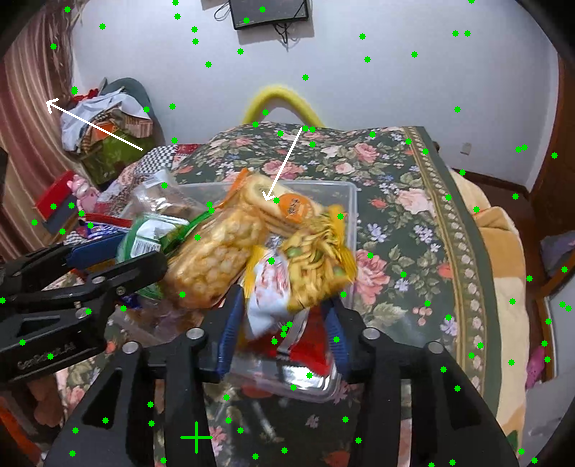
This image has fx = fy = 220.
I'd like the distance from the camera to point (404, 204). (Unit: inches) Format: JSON {"result_in": 10.0}
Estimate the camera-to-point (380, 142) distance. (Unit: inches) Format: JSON {"result_in": 14.9}
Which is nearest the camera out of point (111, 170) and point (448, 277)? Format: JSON {"result": "point (448, 277)"}
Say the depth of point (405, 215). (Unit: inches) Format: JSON {"result_in": 9.5}
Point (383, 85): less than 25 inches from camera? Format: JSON {"result": false}
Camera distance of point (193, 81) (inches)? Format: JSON {"result_in": 41.4}
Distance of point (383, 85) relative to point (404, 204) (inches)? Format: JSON {"result_in": 43.7}
